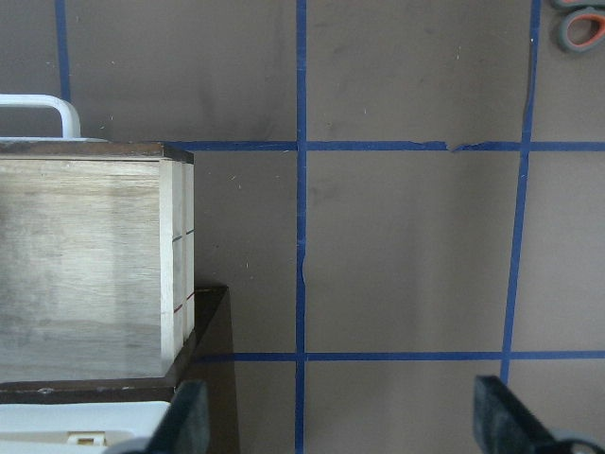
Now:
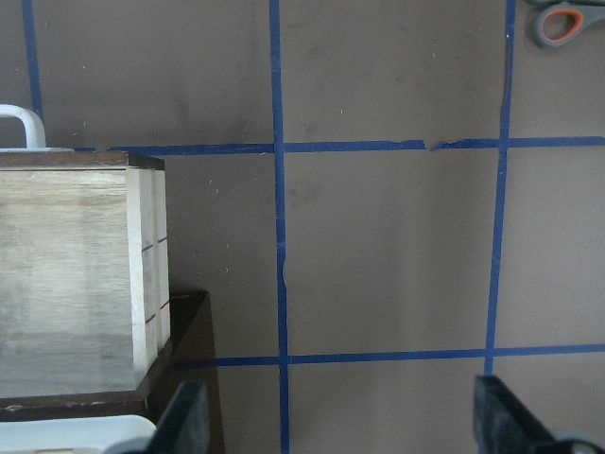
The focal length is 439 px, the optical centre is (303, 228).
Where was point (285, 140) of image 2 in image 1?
[308, 138]
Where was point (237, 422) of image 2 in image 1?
[252, 417]
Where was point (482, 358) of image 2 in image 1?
[498, 361]
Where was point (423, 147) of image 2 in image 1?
[445, 148]
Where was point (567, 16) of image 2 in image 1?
[592, 22]
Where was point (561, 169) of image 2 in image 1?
[582, 174]
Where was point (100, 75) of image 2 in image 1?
[129, 70]
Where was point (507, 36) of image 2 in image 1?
[531, 40]
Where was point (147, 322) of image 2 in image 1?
[175, 311]
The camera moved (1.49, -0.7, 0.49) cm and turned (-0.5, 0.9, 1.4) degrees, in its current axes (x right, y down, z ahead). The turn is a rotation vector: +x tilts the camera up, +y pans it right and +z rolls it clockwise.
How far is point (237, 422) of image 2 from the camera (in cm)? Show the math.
Same point in image 1: (252, 417)
Lens distortion: small
Without the rotation = (252, 417) rotated by (0.5, -0.9, -1.4) degrees = (250, 414)
Shift in x = 250 − 237 = 13 px
Pixels from centre = 250 − 303 = -53 px
Depth = (focal length × move right − pixels from centre × move ahead) / shift = (439 × 1.49 − (-53) × 0.49) / 13 = (654.11 − (-25.97)) / 13 = 680.08 / 13 = 52.3 cm
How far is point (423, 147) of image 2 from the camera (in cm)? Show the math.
Same point in image 1: (445, 148)
Lens distortion: small
Without the rotation = (445, 148) rotated by (0.5, -0.9, -1.4) degrees = (436, 141)
Shift in x = 436 − 423 = 13 px
Pixels from centre = 436 − 303 = 133 px
Depth = (focal length × move right − pixels from centre × move ahead) / shift = (439 × 1.49 − 133 × 0.49) / 13 = (654.11 − 65.17) / 13 = 588.94 / 13 = 45.3 cm
